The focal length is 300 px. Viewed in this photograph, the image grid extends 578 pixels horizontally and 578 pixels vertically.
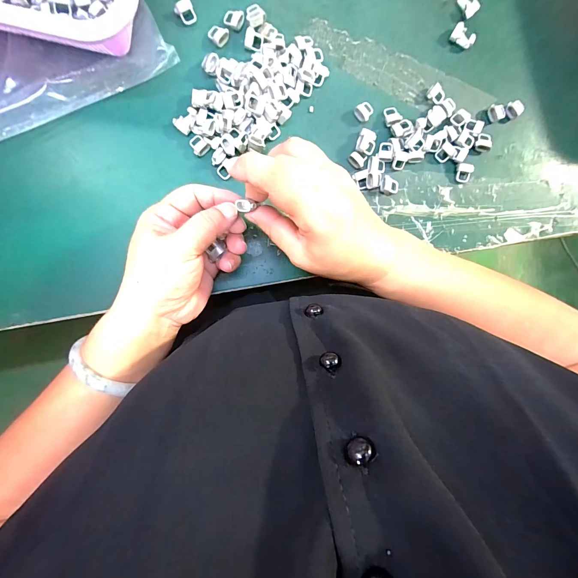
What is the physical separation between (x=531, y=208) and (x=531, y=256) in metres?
1.01

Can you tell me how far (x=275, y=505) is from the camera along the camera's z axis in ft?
0.38

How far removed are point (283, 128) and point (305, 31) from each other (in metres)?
0.09

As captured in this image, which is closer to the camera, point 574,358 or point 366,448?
point 366,448

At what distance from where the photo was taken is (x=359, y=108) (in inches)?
11.08

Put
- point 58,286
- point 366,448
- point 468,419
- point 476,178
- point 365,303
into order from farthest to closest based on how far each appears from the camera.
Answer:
point 476,178, point 58,286, point 365,303, point 468,419, point 366,448

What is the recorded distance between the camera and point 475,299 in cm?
23.6

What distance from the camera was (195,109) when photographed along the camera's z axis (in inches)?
10.59

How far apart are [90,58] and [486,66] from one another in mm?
369

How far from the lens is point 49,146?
266 millimetres

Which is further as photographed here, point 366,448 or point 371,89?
point 371,89

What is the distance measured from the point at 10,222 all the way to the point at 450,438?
1.195 ft

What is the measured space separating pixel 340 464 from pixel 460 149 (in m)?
0.30

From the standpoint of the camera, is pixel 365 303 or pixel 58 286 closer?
pixel 365 303

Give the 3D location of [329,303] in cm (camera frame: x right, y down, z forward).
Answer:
(2.7, 1.0, 20.1)

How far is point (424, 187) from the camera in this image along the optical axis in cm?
29.6

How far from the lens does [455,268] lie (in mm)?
240

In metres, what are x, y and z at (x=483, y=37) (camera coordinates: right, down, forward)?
(0.188, -0.244, 0.293)

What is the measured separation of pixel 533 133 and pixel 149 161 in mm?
373

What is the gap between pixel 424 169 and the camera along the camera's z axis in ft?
0.97

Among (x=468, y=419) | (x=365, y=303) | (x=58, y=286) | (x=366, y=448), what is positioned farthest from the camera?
(x=58, y=286)

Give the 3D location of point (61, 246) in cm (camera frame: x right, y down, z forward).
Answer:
(-20.3, -3.8, 27.0)

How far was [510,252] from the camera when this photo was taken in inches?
42.50
